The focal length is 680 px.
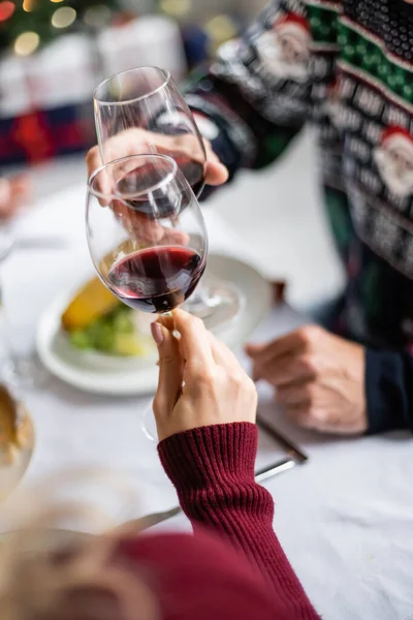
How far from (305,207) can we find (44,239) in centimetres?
158

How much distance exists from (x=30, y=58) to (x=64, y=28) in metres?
0.19

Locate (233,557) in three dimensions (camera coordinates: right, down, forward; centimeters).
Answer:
(2, 15, 41)

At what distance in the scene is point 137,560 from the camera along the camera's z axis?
1.19ft

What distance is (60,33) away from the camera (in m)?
2.69

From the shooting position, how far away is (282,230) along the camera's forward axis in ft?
8.23

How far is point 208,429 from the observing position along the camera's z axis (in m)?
0.58

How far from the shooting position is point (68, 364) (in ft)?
2.99

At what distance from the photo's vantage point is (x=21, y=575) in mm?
344

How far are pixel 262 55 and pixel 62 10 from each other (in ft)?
5.81

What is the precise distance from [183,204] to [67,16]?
231cm

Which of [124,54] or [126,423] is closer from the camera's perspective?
[126,423]

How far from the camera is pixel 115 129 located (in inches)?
27.8

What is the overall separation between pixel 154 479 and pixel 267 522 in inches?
7.5

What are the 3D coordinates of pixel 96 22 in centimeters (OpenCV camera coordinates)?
(-45, -118, 279)

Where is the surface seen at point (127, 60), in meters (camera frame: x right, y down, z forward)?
(-0.33, -1.05, 2.87)

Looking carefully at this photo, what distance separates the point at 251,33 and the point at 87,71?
1927mm

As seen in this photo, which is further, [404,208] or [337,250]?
[337,250]

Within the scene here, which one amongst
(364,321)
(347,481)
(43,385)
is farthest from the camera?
(364,321)

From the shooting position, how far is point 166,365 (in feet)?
2.01

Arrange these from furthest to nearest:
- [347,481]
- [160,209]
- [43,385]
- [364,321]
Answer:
[364,321]
[43,385]
[347,481]
[160,209]

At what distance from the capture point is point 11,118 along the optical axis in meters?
2.78

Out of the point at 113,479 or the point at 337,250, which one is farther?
the point at 337,250
